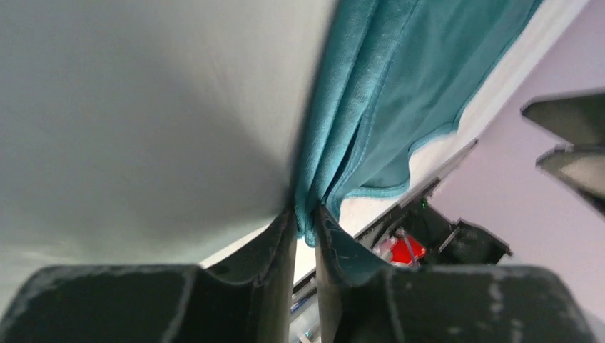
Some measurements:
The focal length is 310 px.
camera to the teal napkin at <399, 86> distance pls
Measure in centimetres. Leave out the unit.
14.7
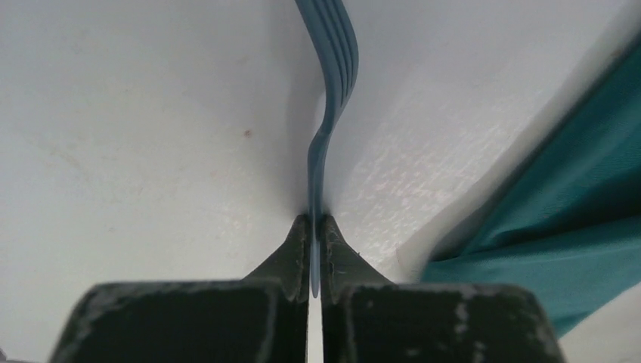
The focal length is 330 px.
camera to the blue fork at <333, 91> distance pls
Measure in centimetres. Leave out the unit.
9.8
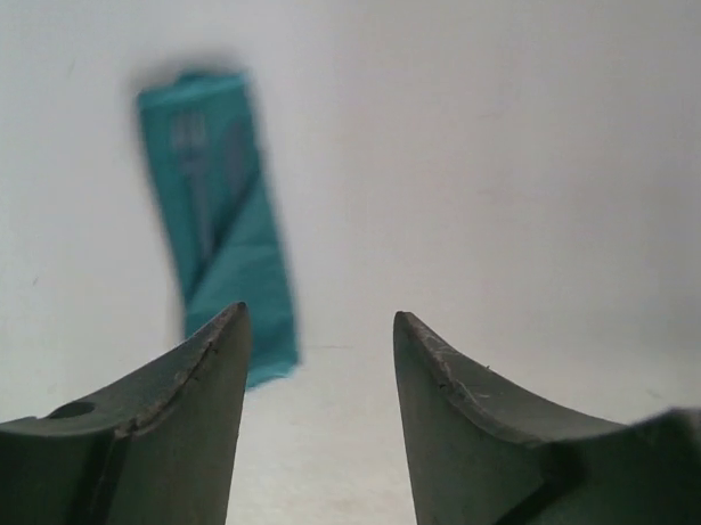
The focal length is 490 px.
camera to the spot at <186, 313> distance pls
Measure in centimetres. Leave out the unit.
38.6
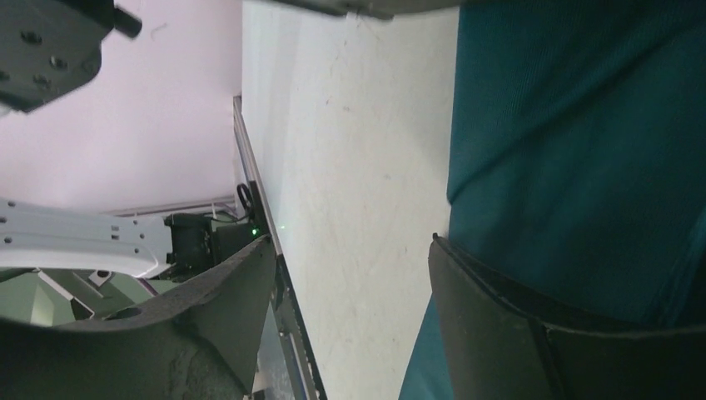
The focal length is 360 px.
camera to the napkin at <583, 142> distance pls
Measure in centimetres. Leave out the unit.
9.1
